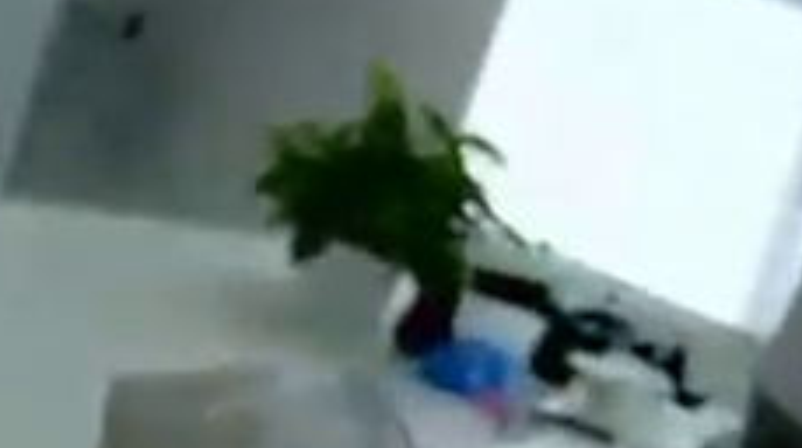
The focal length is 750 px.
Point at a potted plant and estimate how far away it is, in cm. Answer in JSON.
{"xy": [383, 183], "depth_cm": 102.6}
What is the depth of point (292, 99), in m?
2.742
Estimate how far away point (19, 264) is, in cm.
85.3
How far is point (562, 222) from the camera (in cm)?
231.2
